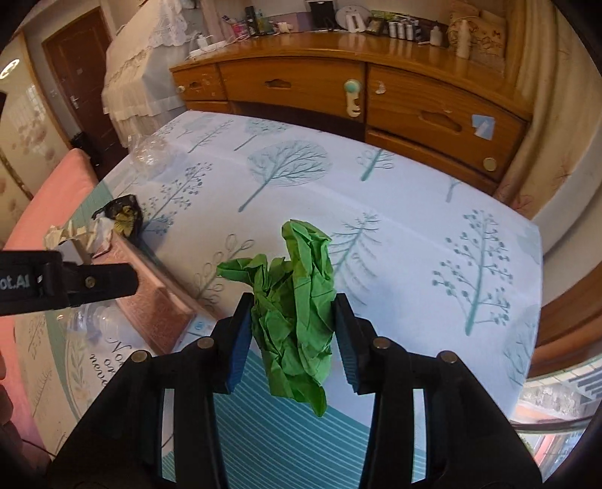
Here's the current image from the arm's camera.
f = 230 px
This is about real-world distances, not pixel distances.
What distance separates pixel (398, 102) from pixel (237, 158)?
roughly 0.351 m
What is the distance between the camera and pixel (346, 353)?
roughly 0.081 m
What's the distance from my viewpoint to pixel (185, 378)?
roughly 0.053 m
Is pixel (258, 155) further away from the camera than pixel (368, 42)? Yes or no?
no
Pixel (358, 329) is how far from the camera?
roughly 0.081 m
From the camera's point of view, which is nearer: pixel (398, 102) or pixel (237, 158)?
pixel (237, 158)
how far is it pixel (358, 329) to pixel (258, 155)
roughly 0.248 m
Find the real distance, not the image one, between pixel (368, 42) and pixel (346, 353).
roughly 0.710 m
